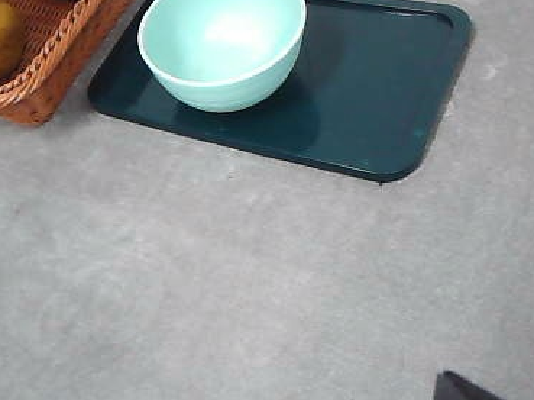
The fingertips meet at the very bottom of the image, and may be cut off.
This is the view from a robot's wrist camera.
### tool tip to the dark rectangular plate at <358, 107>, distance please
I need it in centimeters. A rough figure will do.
38 centimeters

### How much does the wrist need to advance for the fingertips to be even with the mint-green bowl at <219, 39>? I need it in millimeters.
433 millimeters

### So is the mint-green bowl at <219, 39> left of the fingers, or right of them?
right

